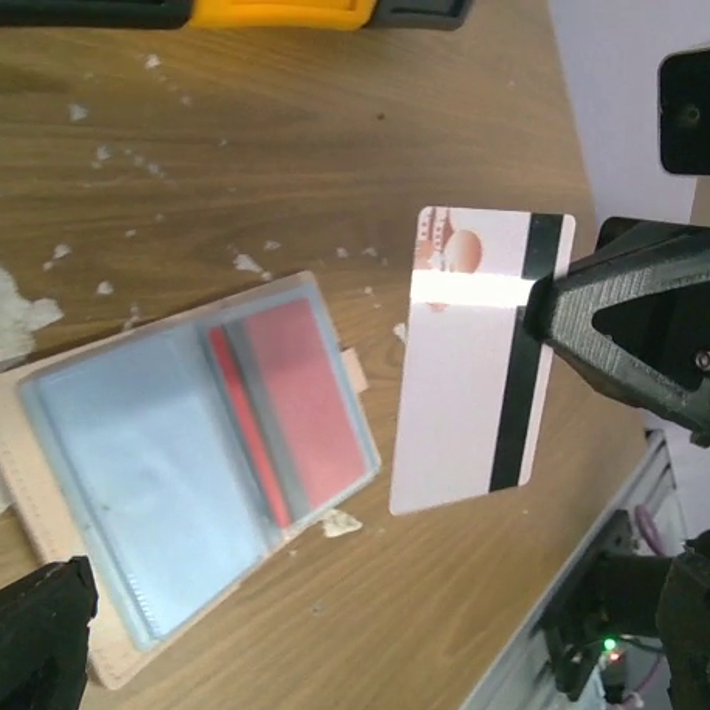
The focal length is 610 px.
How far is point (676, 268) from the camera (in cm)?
18.0
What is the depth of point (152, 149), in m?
0.234
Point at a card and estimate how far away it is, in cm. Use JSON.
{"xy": [476, 372], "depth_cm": 16.8}
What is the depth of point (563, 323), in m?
0.174
